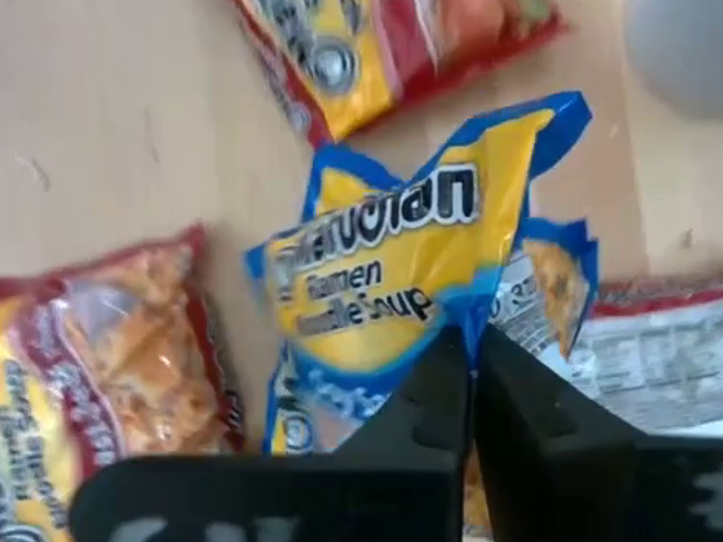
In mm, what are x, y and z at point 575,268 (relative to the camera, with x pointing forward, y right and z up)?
(184, 82, 1)

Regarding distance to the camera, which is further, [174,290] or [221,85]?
[221,85]

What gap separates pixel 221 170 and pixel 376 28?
9.3 centimetres

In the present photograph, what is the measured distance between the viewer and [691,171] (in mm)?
220

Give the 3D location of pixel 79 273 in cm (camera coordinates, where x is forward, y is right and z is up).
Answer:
(21.5, -11.5, -0.1)

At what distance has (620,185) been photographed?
0.727ft

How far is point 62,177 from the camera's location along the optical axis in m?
0.236

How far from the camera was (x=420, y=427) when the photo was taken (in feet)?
0.209

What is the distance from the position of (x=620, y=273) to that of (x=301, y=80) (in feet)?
0.544

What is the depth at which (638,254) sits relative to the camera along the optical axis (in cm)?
22.1

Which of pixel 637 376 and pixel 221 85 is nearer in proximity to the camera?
pixel 637 376

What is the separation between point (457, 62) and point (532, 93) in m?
0.047

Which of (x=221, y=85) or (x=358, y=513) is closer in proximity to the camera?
(x=358, y=513)

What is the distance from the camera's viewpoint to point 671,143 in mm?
220

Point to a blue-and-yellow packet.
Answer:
(398, 259)

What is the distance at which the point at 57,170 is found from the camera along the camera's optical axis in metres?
0.237

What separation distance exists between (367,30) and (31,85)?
15.6cm

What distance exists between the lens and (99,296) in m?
0.205
